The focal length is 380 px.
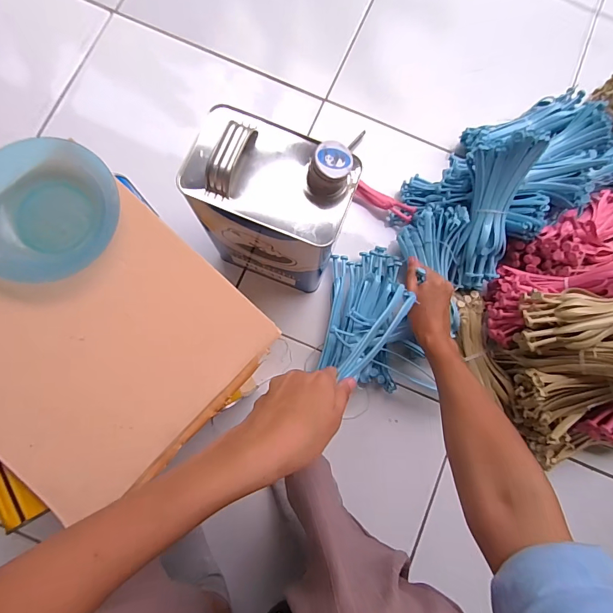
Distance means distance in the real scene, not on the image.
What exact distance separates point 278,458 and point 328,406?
0.205ft

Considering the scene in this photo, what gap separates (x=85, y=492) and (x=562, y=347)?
54.4cm

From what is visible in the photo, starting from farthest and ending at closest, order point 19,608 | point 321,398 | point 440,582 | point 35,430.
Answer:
point 440,582 > point 35,430 > point 321,398 > point 19,608

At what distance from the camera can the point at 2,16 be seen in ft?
2.348

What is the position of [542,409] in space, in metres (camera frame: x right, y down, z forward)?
(0.318, 0.139, 0.516)

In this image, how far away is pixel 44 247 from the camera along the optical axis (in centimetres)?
34.4

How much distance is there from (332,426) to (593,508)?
0.583 metres

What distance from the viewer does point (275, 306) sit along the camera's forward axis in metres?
0.610

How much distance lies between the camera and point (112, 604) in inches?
10.72

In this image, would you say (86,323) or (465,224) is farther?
(465,224)

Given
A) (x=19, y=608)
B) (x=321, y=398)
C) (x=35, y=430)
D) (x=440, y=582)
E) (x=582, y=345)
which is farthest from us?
(x=440, y=582)

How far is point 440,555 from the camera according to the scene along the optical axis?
0.526 metres

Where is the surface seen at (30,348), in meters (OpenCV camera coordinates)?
(-0.238, 0.036, 0.330)

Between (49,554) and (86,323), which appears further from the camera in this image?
(86,323)

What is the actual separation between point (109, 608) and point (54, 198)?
1.083ft

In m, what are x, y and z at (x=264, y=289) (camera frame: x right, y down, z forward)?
(-0.067, -0.027, 0.610)

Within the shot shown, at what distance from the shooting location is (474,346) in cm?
56.2

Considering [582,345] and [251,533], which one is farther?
[251,533]

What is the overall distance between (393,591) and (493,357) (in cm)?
41.5

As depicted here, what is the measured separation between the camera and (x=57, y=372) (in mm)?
332

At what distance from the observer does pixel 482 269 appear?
55.7 centimetres

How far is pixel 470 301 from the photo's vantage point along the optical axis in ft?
1.875

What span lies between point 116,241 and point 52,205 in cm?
7.1
